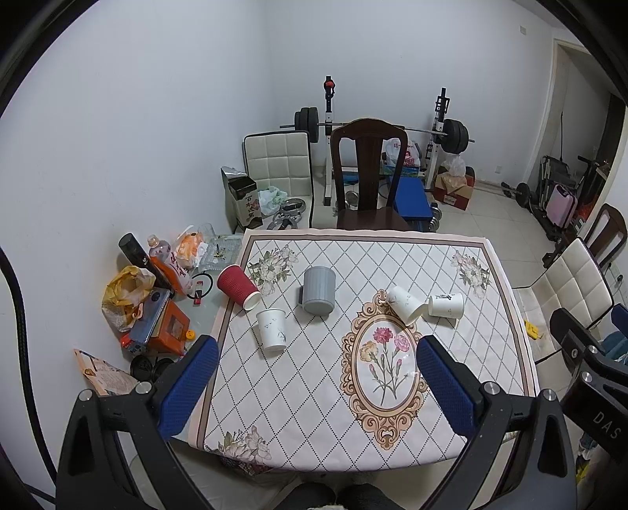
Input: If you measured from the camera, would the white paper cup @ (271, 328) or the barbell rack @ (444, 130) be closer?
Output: white paper cup
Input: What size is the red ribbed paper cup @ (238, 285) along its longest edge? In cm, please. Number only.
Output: 12.8
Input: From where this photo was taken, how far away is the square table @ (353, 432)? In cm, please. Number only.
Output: 42.1
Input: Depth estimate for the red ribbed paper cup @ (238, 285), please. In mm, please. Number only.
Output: 604
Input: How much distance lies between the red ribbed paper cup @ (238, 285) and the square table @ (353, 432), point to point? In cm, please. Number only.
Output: 45.5
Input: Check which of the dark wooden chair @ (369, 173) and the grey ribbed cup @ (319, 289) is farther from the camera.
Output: dark wooden chair
